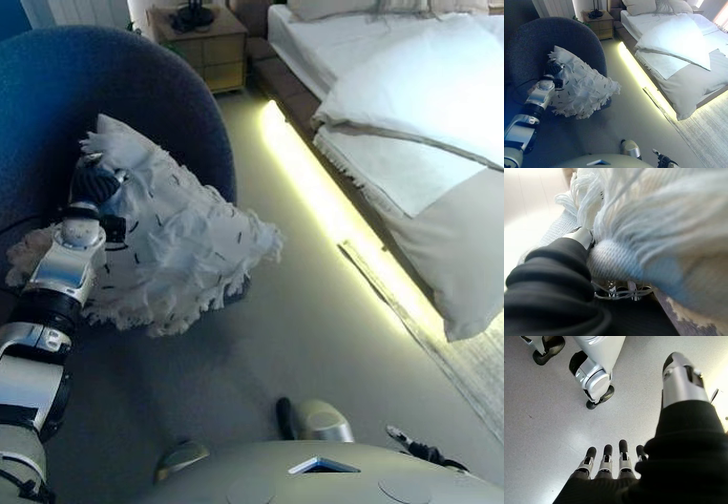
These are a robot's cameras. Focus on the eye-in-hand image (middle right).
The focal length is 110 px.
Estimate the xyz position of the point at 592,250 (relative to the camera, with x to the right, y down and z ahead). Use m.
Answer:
(-0.013, 0.005, 0.090)

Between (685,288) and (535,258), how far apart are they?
0.083 meters

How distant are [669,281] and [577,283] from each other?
0.056 metres

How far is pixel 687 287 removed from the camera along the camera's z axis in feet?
0.211

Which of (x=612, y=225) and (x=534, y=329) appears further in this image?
(x=612, y=225)

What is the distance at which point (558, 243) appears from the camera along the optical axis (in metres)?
0.062

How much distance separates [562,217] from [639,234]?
91mm

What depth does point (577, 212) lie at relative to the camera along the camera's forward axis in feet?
0.363

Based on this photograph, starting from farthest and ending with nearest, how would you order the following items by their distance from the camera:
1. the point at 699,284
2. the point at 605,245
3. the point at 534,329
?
1. the point at 605,245
2. the point at 699,284
3. the point at 534,329

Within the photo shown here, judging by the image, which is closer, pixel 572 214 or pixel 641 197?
pixel 641 197

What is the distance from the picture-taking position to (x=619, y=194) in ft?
0.257

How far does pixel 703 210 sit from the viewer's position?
0.056m

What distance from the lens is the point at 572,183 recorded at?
10.4 cm

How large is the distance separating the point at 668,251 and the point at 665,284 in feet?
0.073

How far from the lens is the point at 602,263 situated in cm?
8.4

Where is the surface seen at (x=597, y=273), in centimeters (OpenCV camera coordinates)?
(-0.9, 2.3, 8.8)

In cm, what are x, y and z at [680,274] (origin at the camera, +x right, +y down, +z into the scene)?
(4.3, 1.7, 6.4)

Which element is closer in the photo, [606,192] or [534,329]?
[534,329]

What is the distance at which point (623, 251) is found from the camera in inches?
3.07

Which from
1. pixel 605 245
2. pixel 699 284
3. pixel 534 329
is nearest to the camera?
pixel 534 329

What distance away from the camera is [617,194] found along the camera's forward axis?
80 millimetres

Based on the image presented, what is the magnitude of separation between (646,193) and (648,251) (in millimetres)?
37
